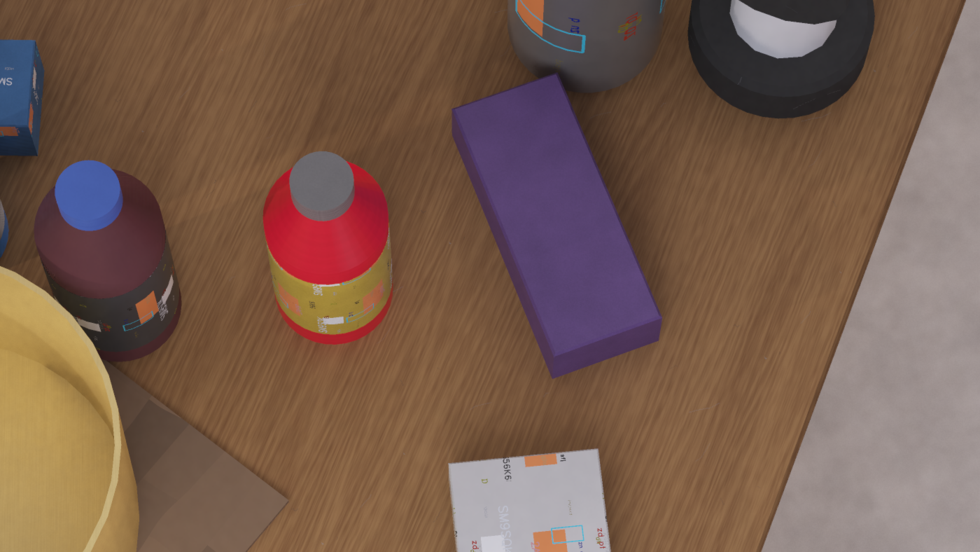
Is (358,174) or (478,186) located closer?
(358,174)

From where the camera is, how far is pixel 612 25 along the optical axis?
1.563 m

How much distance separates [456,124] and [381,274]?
10.5 cm

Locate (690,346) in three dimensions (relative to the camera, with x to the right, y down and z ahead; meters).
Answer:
(0.101, 0.035, 1.590)

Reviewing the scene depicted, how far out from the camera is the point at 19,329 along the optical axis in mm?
1542

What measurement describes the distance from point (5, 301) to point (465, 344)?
0.234 meters

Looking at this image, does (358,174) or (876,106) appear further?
(876,106)

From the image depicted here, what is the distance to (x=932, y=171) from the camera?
2.352m

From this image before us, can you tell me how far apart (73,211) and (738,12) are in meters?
0.365

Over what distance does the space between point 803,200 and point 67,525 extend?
40.8 centimetres

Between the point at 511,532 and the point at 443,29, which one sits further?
the point at 443,29

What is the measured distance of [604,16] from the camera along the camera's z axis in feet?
5.088

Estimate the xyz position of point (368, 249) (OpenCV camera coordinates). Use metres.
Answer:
(-0.058, -0.012, 1.500)

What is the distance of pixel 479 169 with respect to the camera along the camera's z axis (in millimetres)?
1586

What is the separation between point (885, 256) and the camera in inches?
91.63

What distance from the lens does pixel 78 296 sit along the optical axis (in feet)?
4.925

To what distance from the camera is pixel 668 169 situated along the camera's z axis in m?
1.625
